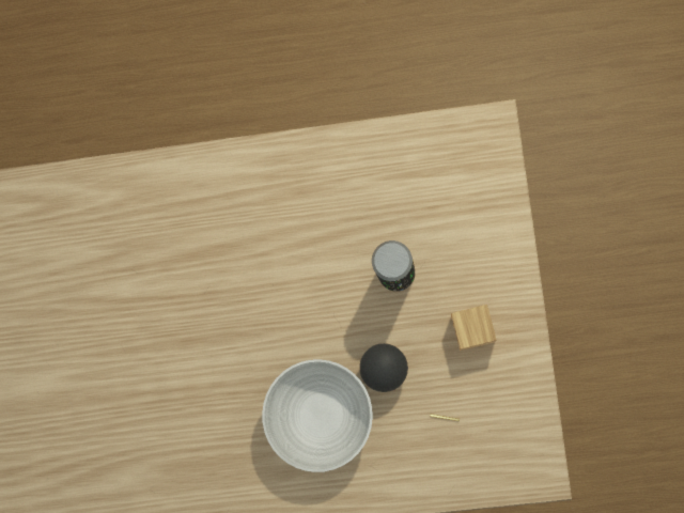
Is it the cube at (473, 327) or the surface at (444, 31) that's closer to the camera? cube at (473, 327)
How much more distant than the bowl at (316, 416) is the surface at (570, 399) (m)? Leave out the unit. 0.66
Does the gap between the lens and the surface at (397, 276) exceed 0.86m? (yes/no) Yes
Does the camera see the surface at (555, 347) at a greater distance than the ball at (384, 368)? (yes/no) Yes
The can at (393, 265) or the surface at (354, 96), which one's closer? can at (393, 265)
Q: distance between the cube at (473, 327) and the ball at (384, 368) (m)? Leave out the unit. 0.13
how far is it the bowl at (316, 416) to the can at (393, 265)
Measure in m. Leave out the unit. 0.26
